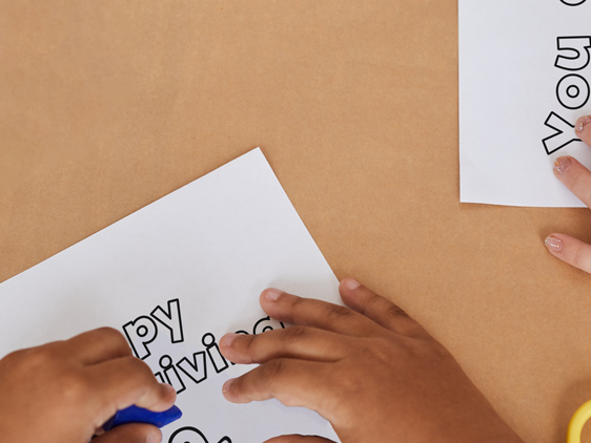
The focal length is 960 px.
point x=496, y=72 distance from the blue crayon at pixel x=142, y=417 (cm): 25.8
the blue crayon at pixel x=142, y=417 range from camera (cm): 45.9
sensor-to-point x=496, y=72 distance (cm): 52.0
